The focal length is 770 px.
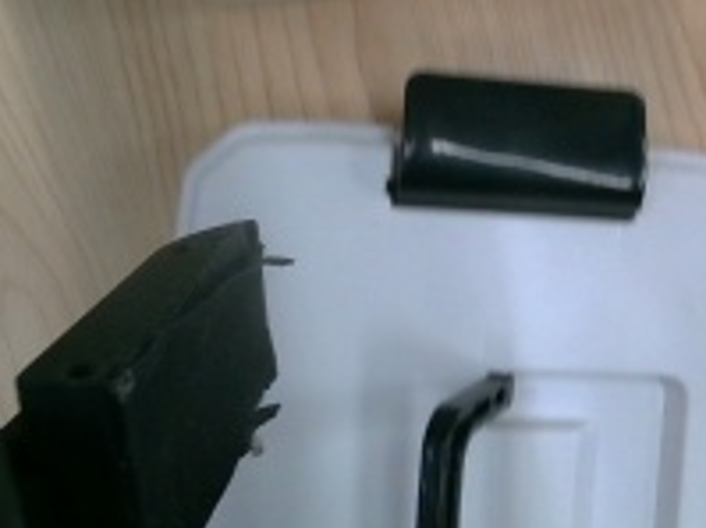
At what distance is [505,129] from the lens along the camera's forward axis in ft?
0.645

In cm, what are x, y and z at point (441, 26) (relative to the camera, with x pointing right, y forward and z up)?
(2.7, 23.1, 7.2)

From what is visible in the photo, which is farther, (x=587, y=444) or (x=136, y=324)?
(x=587, y=444)

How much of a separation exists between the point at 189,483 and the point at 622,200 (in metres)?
0.152

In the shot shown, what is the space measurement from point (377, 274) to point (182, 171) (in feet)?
0.223

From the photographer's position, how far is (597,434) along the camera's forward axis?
21.7 cm

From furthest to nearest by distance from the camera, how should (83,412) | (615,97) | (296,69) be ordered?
(296,69), (615,97), (83,412)

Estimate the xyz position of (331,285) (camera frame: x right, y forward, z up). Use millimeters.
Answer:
(-5, 210, -6)

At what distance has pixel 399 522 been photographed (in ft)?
0.710

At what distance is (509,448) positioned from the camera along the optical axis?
0.707 feet

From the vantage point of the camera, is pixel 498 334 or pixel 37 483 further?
pixel 498 334

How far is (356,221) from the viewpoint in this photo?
0.685 ft

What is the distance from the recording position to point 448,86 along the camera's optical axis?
19.7cm

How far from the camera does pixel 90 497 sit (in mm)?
74

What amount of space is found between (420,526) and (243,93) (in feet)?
0.431

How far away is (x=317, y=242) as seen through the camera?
0.210m

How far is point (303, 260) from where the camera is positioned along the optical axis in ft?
0.689

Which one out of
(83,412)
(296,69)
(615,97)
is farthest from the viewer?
(296,69)

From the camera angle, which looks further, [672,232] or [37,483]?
[672,232]

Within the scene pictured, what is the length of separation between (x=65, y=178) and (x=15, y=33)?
4.2 cm

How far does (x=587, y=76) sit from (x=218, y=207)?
118 millimetres

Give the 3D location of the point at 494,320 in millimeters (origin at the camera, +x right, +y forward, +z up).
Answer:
(39, 211, -16)

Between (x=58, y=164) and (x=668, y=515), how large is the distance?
20.3 cm
